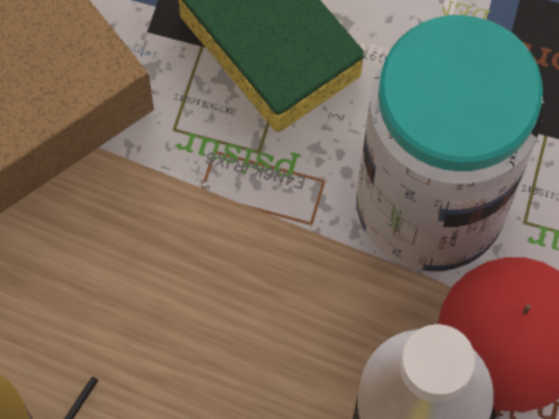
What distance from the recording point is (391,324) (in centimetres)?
87.9

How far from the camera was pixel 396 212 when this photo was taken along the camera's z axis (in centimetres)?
82.6

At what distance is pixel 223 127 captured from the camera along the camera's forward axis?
921mm

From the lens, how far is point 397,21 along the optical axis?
946 millimetres

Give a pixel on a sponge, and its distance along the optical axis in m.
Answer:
(271, 33), 0.908 m

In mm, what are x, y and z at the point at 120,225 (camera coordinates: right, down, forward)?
(-87, 9, 898)

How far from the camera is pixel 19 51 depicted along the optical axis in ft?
2.890

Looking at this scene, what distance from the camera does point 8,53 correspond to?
0.880 m

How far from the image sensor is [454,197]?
78.4cm

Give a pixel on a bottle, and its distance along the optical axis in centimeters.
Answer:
(418,418), 70.8 centimeters

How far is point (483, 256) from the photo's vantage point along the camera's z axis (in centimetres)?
89.5
